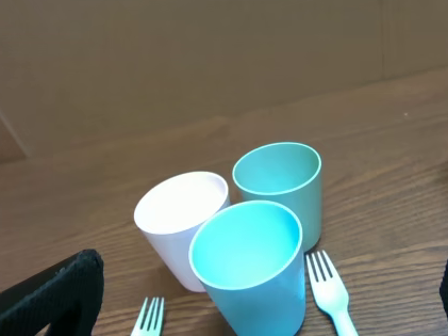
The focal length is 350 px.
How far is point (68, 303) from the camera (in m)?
0.08
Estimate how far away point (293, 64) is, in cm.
58.3
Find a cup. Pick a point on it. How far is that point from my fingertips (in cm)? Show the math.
Where the fingertips would meet: pixel (272, 267), depth ≈ 9.5 cm
Cup: pixel (179, 204), depth ≈ 30.2 cm
Forward = object depth - fingertip depth = 30.2 - 9.5 = 20.7 cm
Right of the fingertips ≈ -8.3 cm
Down from the fingertips ≈ 1.8 cm
Straight-line distance = √(forward² + right² + down²) = √(20.7² + (-8.3)² + 1.8²) = 22.4 cm
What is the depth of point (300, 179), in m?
0.32
